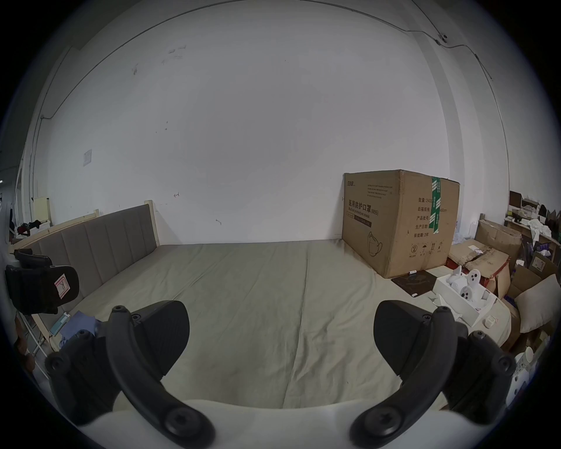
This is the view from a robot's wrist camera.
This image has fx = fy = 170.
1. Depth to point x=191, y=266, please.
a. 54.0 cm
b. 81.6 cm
b
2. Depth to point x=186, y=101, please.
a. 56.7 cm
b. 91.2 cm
b
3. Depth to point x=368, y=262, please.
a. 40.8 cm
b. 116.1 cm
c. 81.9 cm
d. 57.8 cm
c
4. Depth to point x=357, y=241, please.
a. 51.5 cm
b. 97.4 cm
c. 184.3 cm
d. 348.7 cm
b
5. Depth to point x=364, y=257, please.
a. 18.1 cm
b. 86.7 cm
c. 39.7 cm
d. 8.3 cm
b
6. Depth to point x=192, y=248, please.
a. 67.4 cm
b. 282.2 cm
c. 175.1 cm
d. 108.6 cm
d
